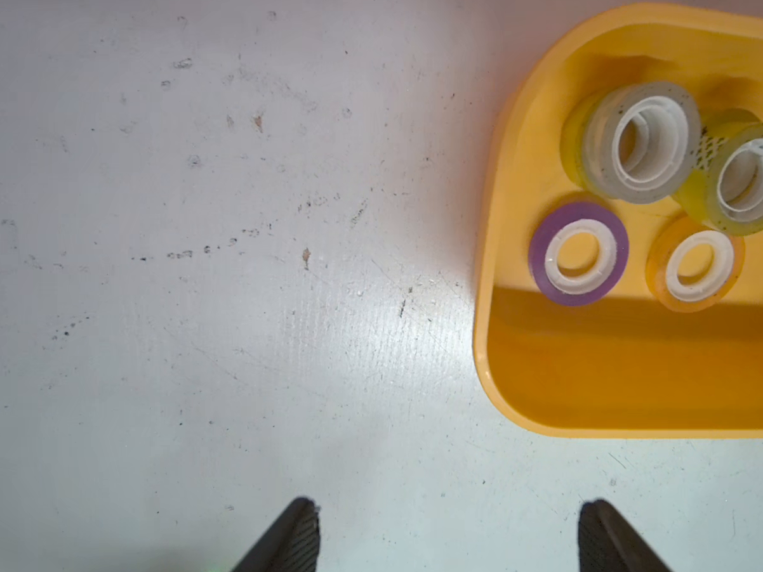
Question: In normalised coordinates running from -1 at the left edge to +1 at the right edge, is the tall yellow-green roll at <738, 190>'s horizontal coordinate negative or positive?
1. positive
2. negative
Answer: 1

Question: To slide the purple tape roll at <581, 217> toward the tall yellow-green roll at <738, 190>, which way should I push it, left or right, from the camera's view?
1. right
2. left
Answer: 1

